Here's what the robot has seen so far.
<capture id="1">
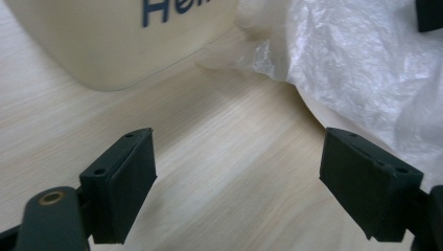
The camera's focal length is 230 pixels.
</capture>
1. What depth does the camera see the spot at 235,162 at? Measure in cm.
Its depth is about 13.2 cm.
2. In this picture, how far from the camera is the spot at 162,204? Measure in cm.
The spot at 162,204 sits about 11.4 cm away.
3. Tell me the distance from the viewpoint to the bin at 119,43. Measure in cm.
The camera is 11.9 cm from the bin at 119,43.
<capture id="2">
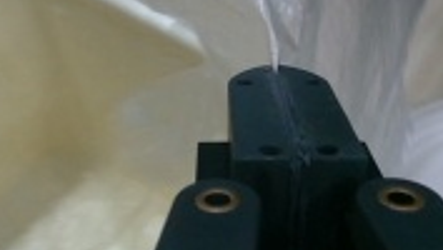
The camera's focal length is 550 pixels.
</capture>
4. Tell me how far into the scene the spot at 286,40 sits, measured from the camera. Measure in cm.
Close to 16.4 cm.
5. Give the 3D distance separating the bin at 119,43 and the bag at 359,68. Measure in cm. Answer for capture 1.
approx 16.2 cm
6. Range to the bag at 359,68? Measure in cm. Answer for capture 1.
Estimated at 16.6 cm.
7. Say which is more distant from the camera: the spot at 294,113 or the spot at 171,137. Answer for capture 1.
The spot at 294,113 is the more distant one.
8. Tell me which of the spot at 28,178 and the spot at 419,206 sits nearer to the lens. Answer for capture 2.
The spot at 419,206.
